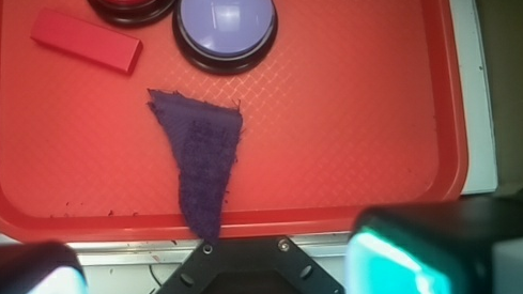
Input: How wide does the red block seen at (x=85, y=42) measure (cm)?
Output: The red block seen at (x=85, y=42): about 3.0 cm.
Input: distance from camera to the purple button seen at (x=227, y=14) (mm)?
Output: Depth: 270 mm.
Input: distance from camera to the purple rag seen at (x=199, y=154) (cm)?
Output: 27.9 cm, roughly.
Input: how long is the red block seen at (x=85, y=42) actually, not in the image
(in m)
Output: Probably 0.093 m.
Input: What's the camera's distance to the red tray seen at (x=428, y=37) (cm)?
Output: Maybe 30.8 cm.
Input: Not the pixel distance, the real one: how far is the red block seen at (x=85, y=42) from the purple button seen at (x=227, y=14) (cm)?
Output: Around 12.0 cm.
